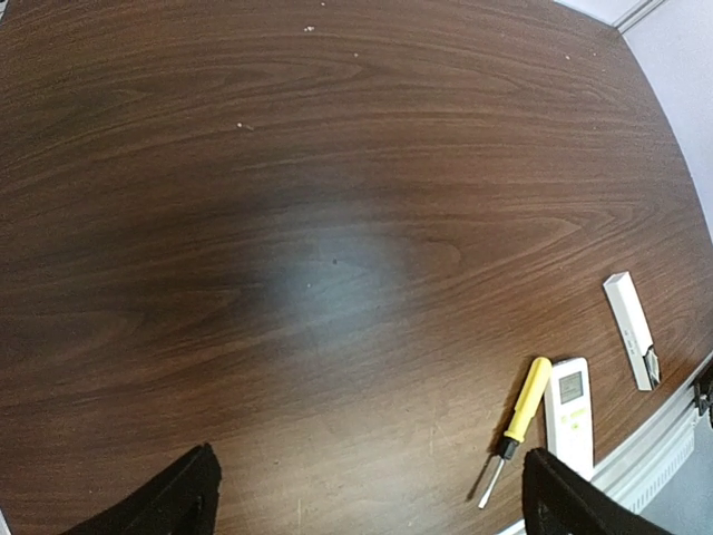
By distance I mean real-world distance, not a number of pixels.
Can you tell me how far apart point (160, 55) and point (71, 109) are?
0.10 meters

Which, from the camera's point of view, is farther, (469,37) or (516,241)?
(469,37)

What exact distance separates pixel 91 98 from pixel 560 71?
0.59 m

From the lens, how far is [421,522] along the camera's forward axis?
26.6 cm

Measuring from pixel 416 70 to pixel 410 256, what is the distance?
0.21 m

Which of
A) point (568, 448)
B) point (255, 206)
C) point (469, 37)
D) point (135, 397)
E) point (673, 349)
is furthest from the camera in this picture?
point (673, 349)

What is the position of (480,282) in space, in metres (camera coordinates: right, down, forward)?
(0.101, 0.003, 0.324)

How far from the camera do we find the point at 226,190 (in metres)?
0.27

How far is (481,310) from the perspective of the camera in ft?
1.05

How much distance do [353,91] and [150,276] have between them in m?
0.24

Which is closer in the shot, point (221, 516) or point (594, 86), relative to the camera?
point (221, 516)

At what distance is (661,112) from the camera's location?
56.6 centimetres

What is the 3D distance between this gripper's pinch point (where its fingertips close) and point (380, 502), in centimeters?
20.7

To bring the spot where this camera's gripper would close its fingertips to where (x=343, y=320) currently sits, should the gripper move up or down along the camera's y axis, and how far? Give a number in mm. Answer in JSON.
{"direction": "up", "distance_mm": 22}

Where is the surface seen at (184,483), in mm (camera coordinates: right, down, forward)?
(-44, 49, 74)

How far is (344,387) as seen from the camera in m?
0.27

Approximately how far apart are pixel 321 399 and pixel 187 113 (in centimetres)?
25.5

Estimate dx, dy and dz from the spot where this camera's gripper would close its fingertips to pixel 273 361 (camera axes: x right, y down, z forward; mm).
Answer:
(-67, 6, 165)

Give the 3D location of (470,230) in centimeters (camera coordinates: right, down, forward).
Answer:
(9.5, -4.4, 33.1)

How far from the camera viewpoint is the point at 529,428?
31.3cm

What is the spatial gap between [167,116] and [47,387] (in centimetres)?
23.4

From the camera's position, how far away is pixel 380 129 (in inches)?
12.68

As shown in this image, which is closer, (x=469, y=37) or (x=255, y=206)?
(x=255, y=206)

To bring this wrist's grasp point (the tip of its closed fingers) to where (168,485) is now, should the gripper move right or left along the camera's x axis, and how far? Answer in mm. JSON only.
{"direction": "left", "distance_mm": 46}

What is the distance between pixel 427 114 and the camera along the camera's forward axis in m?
0.34

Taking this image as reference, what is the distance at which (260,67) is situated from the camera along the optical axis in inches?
11.71

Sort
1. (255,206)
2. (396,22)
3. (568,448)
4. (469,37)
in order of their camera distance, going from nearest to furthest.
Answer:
(255,206), (568,448), (396,22), (469,37)
